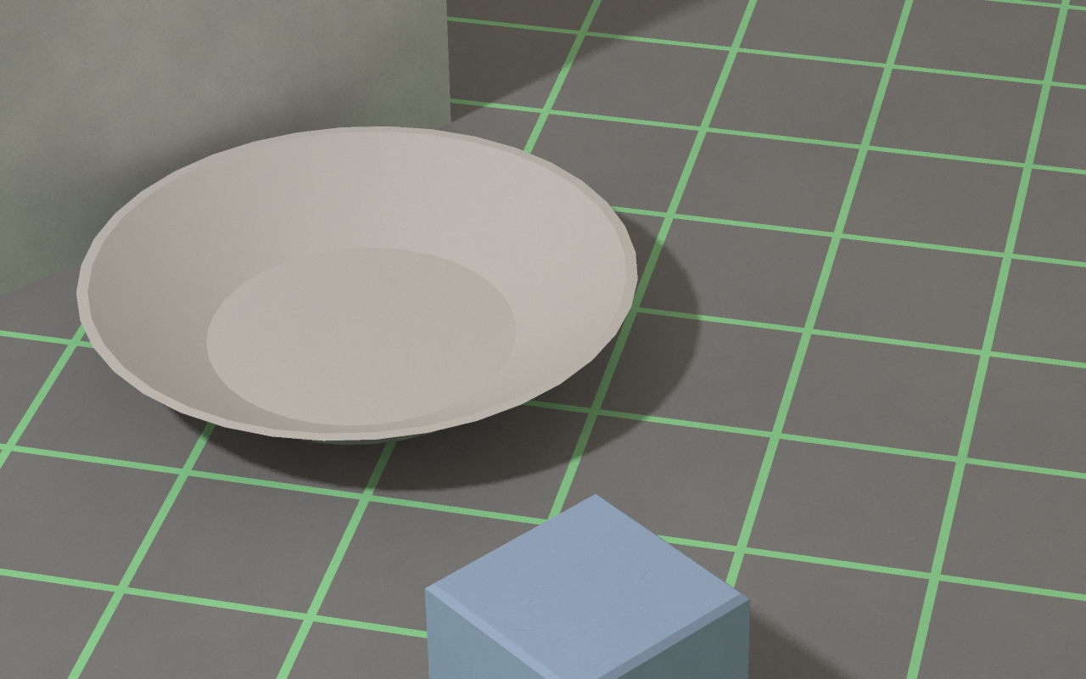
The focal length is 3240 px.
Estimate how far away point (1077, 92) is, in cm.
98.2
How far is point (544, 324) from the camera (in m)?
0.872
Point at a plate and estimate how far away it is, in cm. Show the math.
Pixel: (356, 283)
Opposite edges: (77, 296), (636, 275)
Size in the image = sqrt((636 - 77)^2 + (296 - 275)^2) = 559 px
Real size ≈ 14.8 cm
Distance = focal length * real size / size in the image = 3240 * 14.8 / 559 = 85.8 cm
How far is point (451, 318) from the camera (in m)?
0.882
